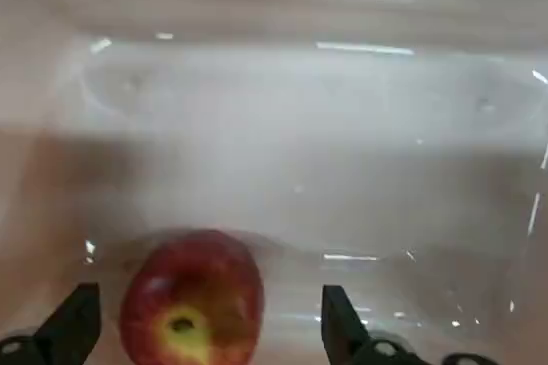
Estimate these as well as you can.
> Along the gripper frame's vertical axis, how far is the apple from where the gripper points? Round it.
1 in down
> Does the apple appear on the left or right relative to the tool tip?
left
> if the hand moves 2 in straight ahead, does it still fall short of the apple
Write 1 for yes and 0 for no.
0
